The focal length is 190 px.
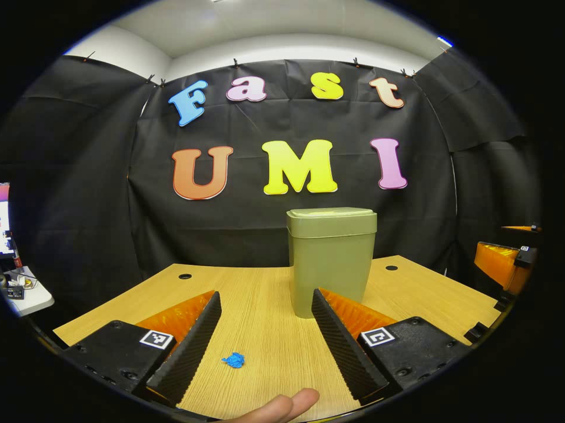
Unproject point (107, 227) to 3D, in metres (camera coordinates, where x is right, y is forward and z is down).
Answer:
(-0.774, 0.566, 0.076)

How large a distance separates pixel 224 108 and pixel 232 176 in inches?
16.81

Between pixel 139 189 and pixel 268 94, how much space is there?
0.847 m

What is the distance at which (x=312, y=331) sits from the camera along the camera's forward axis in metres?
0.324

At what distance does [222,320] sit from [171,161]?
2.563ft

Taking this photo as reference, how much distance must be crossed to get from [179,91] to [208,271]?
112.6 cm

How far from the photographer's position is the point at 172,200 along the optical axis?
0.733 meters

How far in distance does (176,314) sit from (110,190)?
0.892 meters

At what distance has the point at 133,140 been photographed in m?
0.714

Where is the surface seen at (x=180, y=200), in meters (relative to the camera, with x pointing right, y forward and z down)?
(-0.443, 0.739, -0.057)

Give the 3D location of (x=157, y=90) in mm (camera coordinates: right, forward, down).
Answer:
(-763, 746, -887)

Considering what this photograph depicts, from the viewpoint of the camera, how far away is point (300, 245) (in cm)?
35.6

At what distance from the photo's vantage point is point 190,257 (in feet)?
2.430

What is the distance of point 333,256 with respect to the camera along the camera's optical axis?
35.1 centimetres

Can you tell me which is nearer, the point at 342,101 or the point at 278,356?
the point at 278,356

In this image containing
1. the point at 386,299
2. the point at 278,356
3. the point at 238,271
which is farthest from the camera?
the point at 238,271

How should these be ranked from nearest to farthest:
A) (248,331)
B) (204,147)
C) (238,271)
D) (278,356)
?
(278,356), (248,331), (238,271), (204,147)

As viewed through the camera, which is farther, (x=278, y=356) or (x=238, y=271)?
(x=238, y=271)

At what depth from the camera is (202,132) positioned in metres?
0.769

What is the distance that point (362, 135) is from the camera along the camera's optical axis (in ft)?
2.657

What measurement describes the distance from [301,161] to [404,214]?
58.3 centimetres

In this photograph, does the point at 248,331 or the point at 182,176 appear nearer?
the point at 248,331

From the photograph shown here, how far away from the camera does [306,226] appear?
347 millimetres
